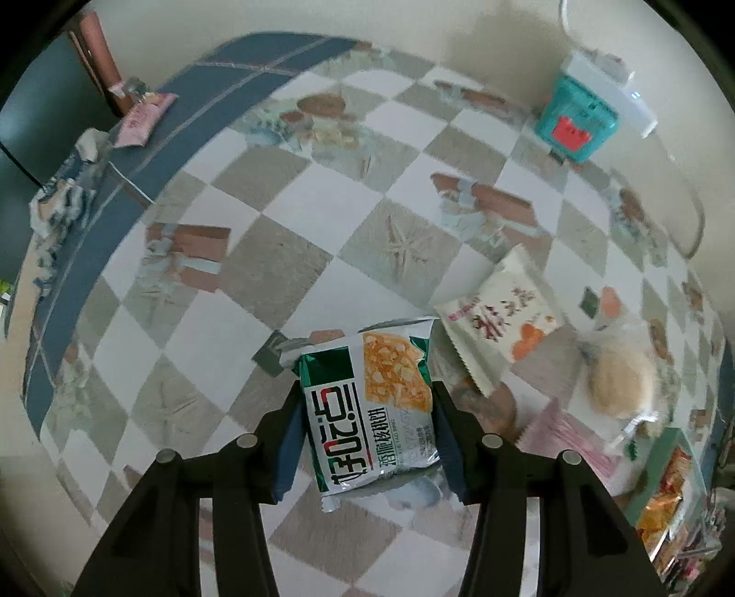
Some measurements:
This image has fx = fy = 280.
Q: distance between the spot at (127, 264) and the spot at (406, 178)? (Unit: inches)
Straight line: 9.5 inches.
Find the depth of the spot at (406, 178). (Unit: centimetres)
Roughly 19.7 centimetres.
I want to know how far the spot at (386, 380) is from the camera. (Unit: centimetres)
10.4 centimetres from the camera.
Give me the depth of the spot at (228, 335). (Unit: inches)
It's 6.4 inches away.
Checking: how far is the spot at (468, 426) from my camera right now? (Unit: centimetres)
8.4 centimetres or so.
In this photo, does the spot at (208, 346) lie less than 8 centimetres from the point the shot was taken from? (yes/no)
No.
